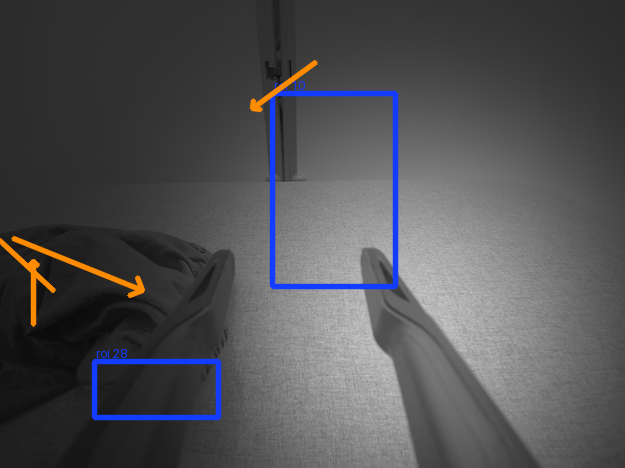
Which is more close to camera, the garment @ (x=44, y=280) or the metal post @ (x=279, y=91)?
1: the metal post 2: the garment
2
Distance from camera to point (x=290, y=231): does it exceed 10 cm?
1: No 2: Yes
2
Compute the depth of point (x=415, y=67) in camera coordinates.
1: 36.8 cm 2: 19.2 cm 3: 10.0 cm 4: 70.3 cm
4
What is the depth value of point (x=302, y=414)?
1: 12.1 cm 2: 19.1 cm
2
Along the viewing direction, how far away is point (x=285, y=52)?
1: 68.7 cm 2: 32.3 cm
1
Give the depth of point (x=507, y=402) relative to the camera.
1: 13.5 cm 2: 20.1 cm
2
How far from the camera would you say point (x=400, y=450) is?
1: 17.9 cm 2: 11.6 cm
1
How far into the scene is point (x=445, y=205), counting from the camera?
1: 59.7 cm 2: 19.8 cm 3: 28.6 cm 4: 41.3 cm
4
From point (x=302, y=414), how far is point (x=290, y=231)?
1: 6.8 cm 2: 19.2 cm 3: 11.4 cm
2
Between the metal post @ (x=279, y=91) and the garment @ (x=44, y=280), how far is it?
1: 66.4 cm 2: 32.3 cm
1
